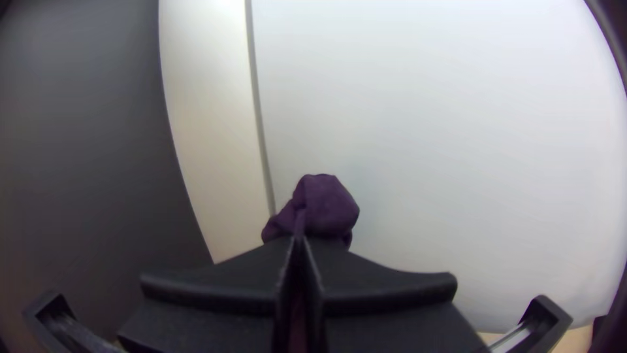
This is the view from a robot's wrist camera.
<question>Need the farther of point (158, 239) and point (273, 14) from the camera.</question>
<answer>Point (158, 239).</answer>
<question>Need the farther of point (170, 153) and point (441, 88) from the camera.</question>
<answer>Point (170, 153).</answer>
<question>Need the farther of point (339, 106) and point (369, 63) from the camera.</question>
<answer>Point (339, 106).</answer>
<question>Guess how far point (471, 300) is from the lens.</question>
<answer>43.5 cm.</answer>
